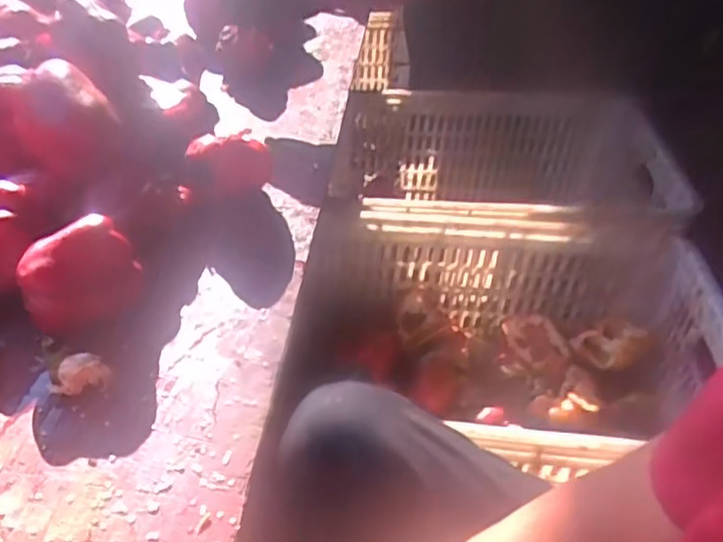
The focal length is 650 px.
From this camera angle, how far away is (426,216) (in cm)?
88.3

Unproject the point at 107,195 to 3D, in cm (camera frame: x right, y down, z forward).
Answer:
(-27.6, -8.2, 68.6)

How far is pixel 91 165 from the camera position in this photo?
668mm

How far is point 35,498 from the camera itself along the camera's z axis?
45.5 cm

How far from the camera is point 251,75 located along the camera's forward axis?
105.6 cm

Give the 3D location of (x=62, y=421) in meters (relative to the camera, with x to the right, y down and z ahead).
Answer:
(-0.250, 0.126, 0.511)

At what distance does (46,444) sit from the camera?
19.37 inches

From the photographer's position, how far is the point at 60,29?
0.780 meters

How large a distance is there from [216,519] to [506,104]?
0.896 metres

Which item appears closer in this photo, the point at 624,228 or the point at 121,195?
the point at 121,195

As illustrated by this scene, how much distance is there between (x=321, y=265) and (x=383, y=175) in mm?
516

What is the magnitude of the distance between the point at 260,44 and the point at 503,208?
1.475 feet

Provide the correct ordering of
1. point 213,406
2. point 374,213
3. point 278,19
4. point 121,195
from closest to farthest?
point 213,406, point 121,195, point 374,213, point 278,19

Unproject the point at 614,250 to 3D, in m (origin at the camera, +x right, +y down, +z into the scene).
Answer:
(0.313, -0.023, 0.885)

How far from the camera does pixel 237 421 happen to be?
20.75 inches

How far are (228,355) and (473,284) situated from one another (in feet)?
1.541

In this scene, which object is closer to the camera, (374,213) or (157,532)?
(157,532)

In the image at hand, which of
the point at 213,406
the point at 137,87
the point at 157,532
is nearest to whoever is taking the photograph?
the point at 157,532

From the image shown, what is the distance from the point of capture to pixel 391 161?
131.5cm

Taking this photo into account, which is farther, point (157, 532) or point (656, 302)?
point (656, 302)

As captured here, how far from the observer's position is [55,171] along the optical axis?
0.669 meters

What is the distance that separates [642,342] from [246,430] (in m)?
0.617

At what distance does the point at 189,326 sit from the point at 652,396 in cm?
58.8
